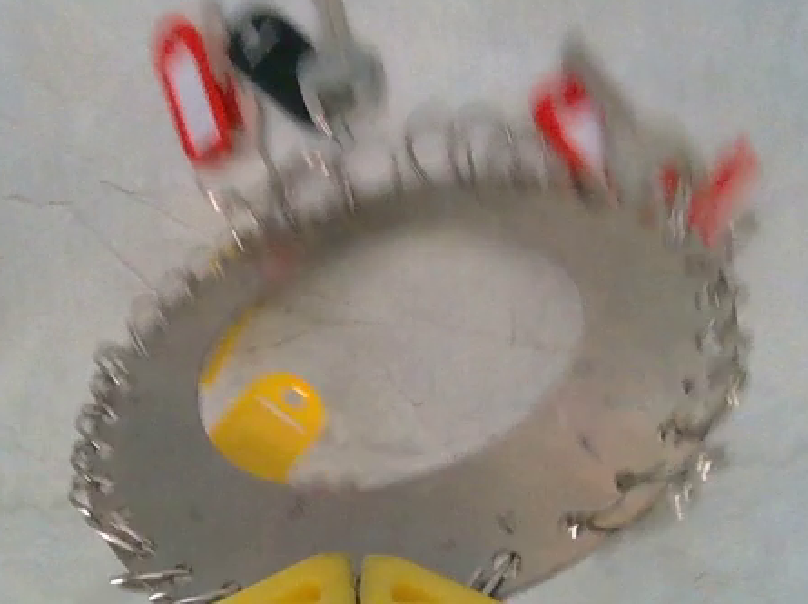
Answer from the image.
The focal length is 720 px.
- What's the camera's distance to the red tag located at (202, 106)?
A. 232 mm B. 139 mm
- A
